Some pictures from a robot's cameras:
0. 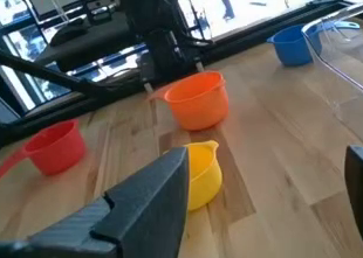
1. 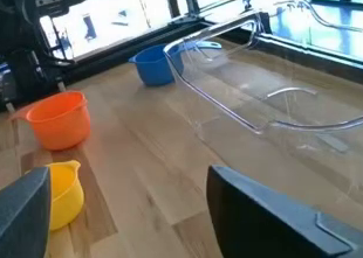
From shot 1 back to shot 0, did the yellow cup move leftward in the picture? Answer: no
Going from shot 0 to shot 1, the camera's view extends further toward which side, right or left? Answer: right
